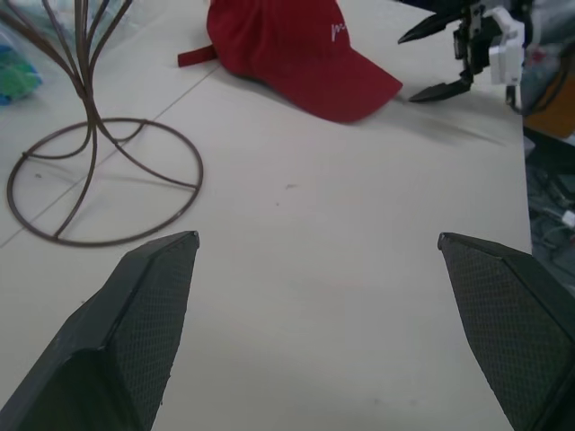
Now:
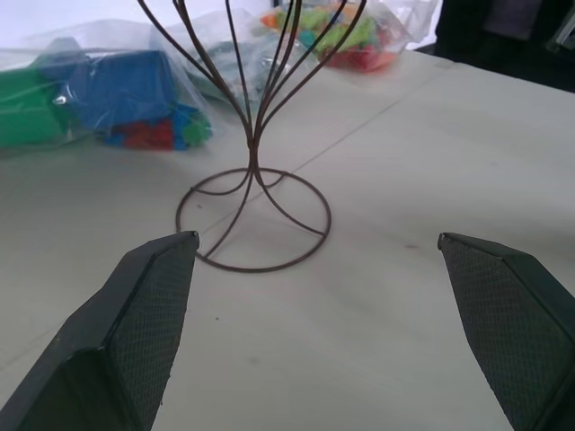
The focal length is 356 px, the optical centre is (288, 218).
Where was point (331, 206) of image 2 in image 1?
[201, 154]
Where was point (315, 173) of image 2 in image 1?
[180, 118]
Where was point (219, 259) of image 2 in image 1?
[74, 235]
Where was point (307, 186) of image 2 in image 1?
[172, 133]
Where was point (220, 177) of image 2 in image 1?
[60, 135]
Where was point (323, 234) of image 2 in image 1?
[196, 187]
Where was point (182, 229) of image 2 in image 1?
[19, 207]
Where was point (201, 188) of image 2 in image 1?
[37, 152]
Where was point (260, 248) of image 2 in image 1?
[124, 214]
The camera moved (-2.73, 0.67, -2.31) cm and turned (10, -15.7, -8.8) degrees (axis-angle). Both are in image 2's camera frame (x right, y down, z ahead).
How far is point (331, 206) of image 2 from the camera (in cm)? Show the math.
In image 1: (201, 154)
Lens distortion: small
With the camera's turn undone = (201, 154) rotated by (-10, 15.7, 8.8) degrees = (306, 213)
Disparity in x = 306 - 331 = -25 px
Pixels from centre = 306 - 288 = 18 px
Depth = (focal length × move right - pixels from centre × move ahead) / disparity = (356 × (-2.73) - 18 × (-2.31)) / (-25) = (-971.88 - (-41.58)) / (-25) = -930.3 / (-25) = 37.2 cm
